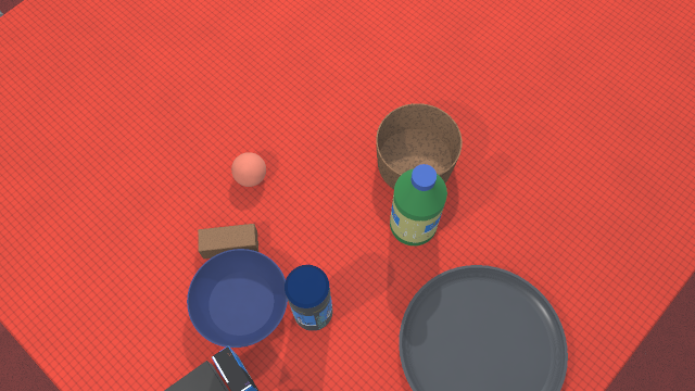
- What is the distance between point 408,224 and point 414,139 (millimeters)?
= 184
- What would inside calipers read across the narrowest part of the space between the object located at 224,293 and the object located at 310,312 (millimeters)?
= 5
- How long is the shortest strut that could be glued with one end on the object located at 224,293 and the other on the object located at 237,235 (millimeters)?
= 6
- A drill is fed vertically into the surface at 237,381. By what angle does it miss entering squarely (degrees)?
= 0
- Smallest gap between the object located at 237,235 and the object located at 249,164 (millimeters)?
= 63
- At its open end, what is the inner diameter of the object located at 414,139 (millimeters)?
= 116
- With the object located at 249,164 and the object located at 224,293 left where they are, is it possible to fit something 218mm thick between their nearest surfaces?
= no
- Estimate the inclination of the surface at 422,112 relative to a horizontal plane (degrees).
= 87
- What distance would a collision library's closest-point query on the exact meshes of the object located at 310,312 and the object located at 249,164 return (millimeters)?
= 173
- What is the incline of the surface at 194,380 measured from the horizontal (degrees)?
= 0
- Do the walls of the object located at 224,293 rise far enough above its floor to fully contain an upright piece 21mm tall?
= yes
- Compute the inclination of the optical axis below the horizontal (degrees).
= 67
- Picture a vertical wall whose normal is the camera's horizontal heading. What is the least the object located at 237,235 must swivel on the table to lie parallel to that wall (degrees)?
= 6
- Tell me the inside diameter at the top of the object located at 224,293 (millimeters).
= 129
